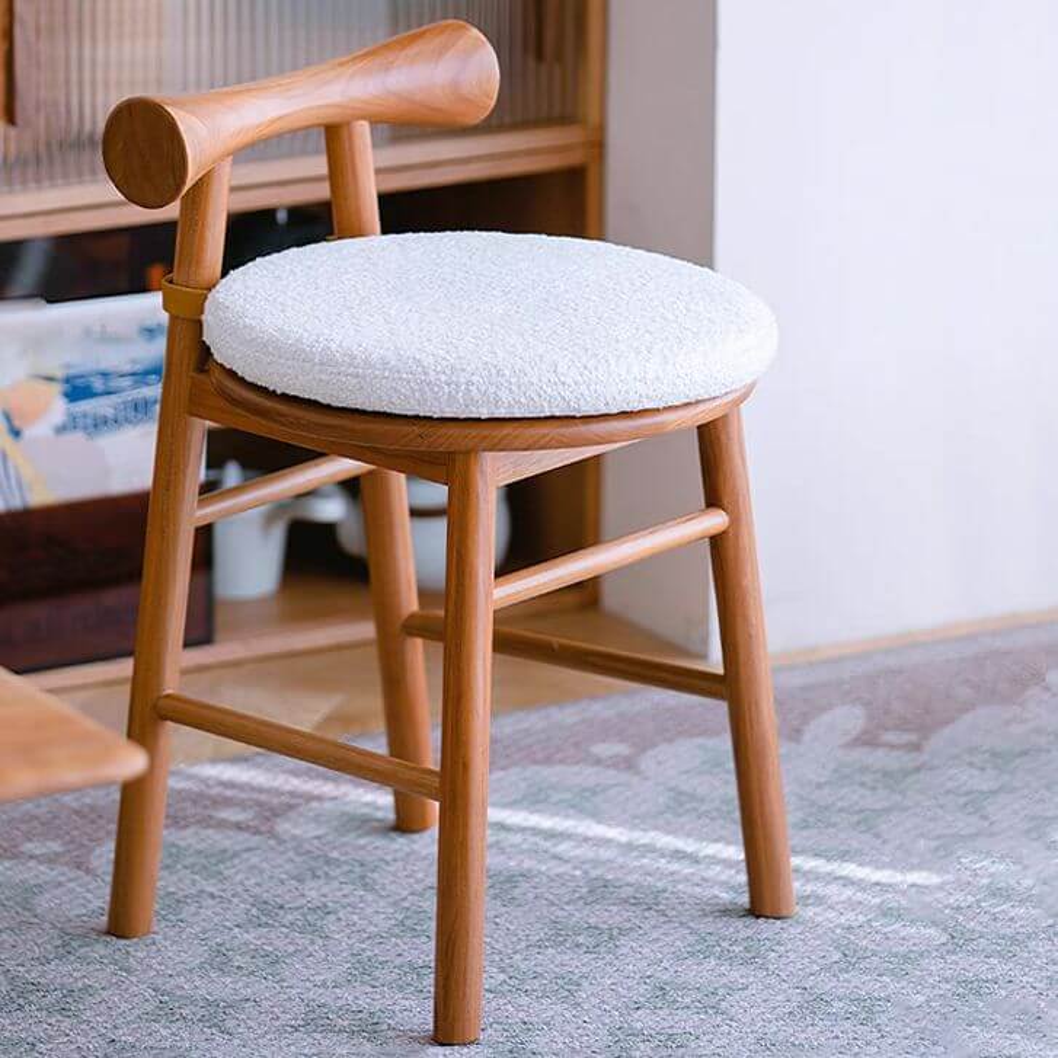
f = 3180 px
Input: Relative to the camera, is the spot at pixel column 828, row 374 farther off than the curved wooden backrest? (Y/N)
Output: Y.
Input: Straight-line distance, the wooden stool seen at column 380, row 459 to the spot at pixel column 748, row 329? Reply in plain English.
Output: My estimate is 28 cm.
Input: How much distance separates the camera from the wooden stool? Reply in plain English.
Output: It's roughly 221 cm from the lens.
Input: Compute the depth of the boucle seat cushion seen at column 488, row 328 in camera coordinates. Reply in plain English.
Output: 217 cm or so.
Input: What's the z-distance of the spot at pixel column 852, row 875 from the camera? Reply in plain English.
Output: About 257 cm.
